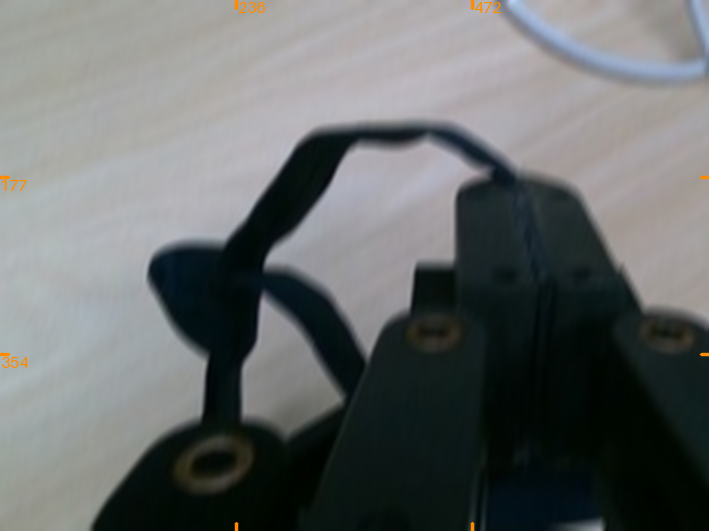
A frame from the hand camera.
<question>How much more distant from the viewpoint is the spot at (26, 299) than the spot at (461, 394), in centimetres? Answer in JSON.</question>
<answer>{"value_cm": 14.3}</answer>
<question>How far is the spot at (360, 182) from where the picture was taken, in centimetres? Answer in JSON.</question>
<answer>{"value_cm": 22.4}</answer>
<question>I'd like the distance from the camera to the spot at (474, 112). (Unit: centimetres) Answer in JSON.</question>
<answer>{"value_cm": 23.4}</answer>
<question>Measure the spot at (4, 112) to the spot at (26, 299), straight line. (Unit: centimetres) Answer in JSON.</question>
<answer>{"value_cm": 6.4}</answer>
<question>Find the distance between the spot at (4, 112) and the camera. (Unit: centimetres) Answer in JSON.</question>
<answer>{"value_cm": 22.9}</answer>
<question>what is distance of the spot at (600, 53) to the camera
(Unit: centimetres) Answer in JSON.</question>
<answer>{"value_cm": 23.9}</answer>
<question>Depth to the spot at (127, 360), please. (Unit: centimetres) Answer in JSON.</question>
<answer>{"value_cm": 20.4}</answer>
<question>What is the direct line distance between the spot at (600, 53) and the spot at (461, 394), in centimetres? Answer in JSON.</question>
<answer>{"value_cm": 21.2}</answer>
